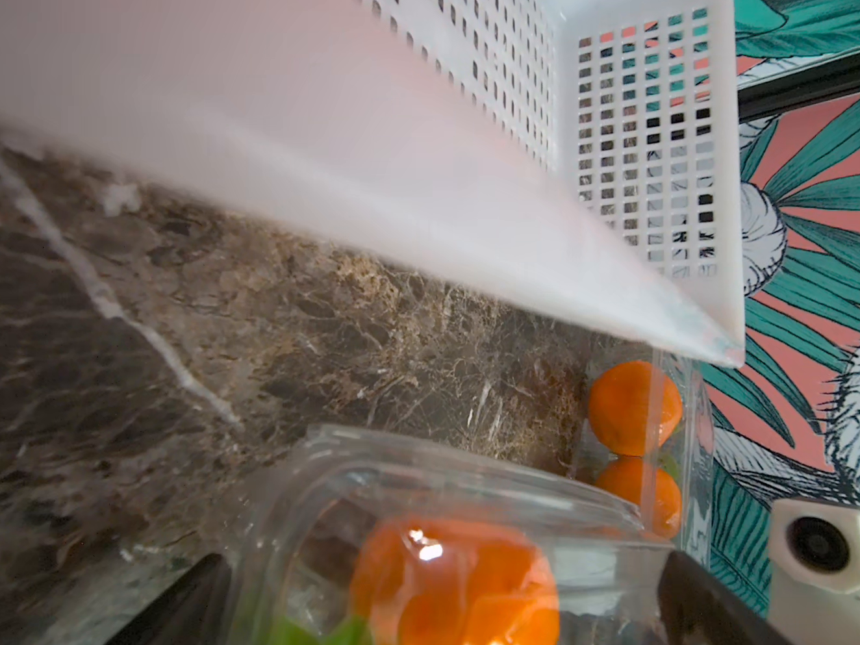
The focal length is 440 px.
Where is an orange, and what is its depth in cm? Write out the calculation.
Location: (619, 390)
Edges: (600, 441), (665, 376)
Size in pixels = √((665 - 600)² + (441 - 376)²) = 92 px
Actual size ≈ 6.2 cm
Distance from the camera = focal length × actual size / size in pixels = 440 × 6.2 / 92 = 29.7 cm
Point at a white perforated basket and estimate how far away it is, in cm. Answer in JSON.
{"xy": [542, 62], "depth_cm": 28.3}
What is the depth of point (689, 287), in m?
0.262
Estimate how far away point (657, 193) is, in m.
0.276
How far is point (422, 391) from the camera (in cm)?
18.7
